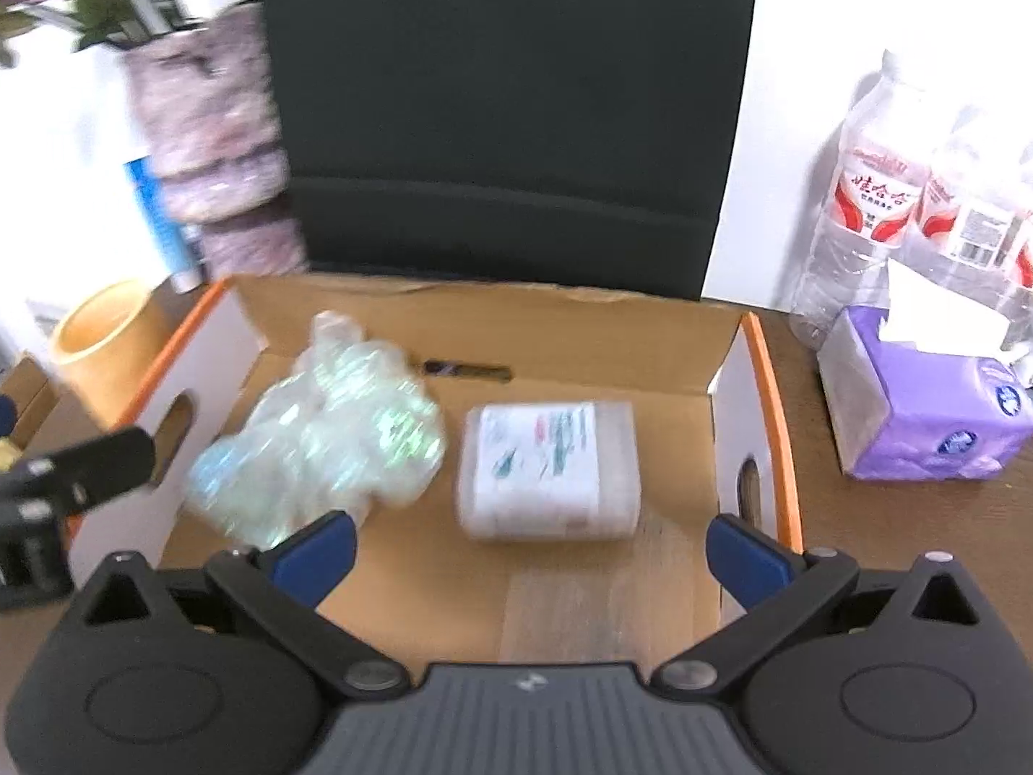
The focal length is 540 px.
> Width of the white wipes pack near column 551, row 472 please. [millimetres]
85 mm.
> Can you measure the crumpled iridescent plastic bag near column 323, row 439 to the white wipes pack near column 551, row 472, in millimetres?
115 mm.
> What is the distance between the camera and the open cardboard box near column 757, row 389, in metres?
0.254 m.
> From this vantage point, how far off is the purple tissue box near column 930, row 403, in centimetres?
24.3 cm.
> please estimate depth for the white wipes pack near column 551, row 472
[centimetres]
24.3 cm.
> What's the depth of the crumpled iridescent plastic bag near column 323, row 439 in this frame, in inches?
10.1 in.
